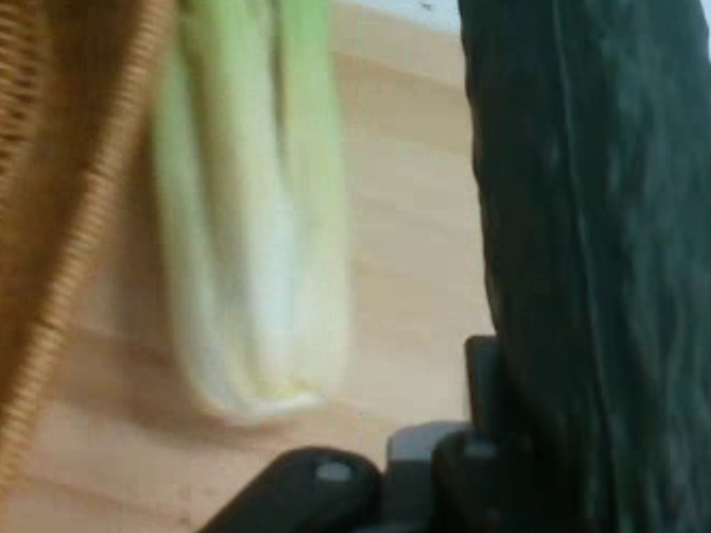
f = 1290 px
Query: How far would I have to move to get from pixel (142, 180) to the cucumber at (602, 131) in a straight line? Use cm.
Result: 29.3 cm
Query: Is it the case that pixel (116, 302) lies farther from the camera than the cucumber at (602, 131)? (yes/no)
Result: Yes
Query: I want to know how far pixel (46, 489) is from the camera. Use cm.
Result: 40.3 cm
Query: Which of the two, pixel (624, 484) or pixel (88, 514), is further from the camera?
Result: Pixel (88, 514)
